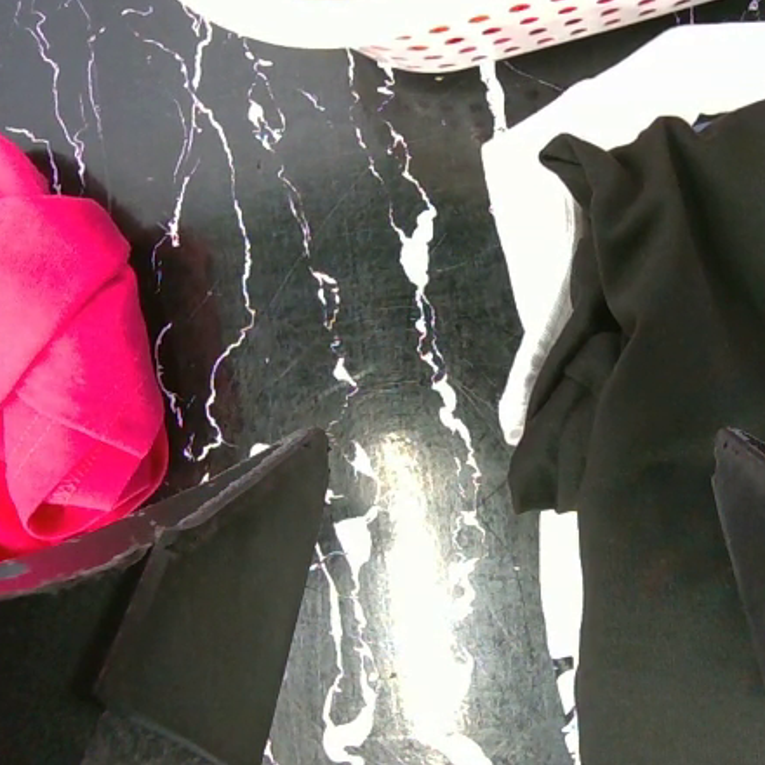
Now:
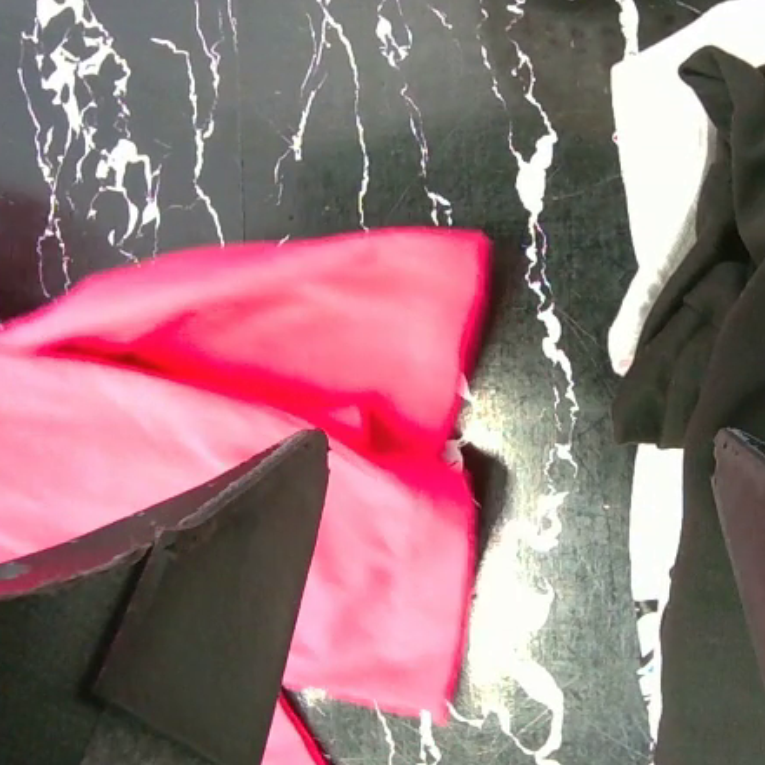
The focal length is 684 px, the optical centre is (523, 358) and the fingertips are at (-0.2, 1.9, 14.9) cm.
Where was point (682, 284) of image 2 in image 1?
[562, 355]
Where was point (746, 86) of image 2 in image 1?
[601, 170]
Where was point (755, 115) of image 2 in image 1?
[612, 198]
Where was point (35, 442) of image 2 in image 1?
out of view
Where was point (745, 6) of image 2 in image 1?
[600, 85]
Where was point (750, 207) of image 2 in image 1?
[615, 283]
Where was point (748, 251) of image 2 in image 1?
[619, 323]
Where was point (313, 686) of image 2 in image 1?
out of view
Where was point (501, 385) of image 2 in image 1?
[402, 457]
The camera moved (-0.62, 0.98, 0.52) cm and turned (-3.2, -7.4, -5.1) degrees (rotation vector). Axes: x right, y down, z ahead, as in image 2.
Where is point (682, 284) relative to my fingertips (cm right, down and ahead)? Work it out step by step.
Match in image 1: (562, 355)
Lens distortion: small
Without the rotation = (562, 355) rotated by (3.2, 7.4, 5.1) degrees = (654, 324)
Shift in y = 324 - 284 = 40 px
Pixels from centre = 324 - 358 = -34 px
Depth = (focal length * move down - pixels from centre * move ahead) / shift = (684 * 0.98 - (-34) * 0.52) / 40 = (670.32 - (-17.68)) / 40 = 688 / 40 = 17.2 cm
Right of the camera = (x - centre x) * depth / focal length = (682 - 523) * 17.2 / 684 = 4.0 cm
Down from the camera = (y - centre y) * depth / focal length = (284 - 358) * 17.2 / 684 = -1.9 cm
Offset = (right, down, depth) - fingertips = (4.0, -1.9, 17.2) - (-0.2, 1.9, 14.9) = (4.2, -3.8, 2.3) cm
Would the fingertips close on that exact spot? no
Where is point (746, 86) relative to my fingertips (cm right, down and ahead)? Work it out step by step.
Match in image 1: (601, 170)
Lens distortion: small
Without the rotation = (601, 170) rotated by (3.2, 7.4, 5.1) degrees = (713, 135)
Shift in y = 135 - 86 = 49 px
Pixels from centre = 135 - 358 = -223 px
Depth = (focal length * move down - pixels from centre * move ahead) / shift = (684 * 0.98 - (-223) * 0.52) / 49 = (670.32 - (-115.96)) / 49 = 786.28 / 49 = 16.0 cm
Right of the camera = (x - centre x) * depth / focal length = (746 - 523) * 16.0 / 684 = 5.2 cm
Down from the camera = (y - centre y) * depth / focal length = (86 - 358) * 16.0 / 684 = -6.4 cm
Offset = (right, down, depth) - fingertips = (5.2, -6.4, 16.0) - (-0.2, 1.9, 14.9) = (5.4, -8.3, 1.1) cm
Would the fingertips close on that exact spot? no
